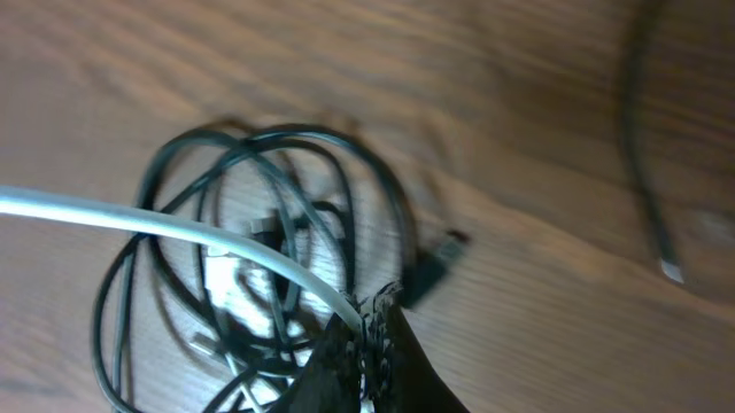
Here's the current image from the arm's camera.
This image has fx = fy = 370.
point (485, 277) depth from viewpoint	7.2 in
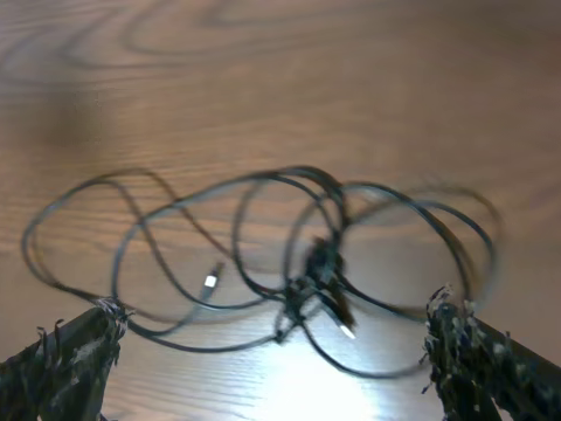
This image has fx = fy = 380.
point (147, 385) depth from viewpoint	16.4 in
